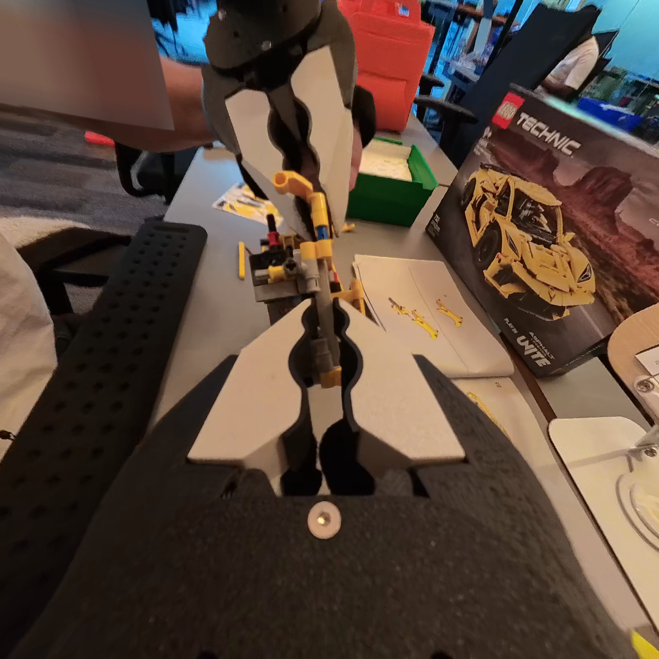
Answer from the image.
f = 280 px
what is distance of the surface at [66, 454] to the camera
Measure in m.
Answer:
I'd estimate 0.243 metres.
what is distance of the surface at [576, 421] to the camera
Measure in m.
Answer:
I'd estimate 0.385 metres.
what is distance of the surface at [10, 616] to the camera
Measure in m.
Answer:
I'd estimate 0.185 metres.
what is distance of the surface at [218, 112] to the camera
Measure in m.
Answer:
I'd estimate 0.163 metres.
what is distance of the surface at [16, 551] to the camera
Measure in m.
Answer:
I'd estimate 0.203 metres.
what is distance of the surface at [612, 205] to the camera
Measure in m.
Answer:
I'd estimate 0.328 metres.
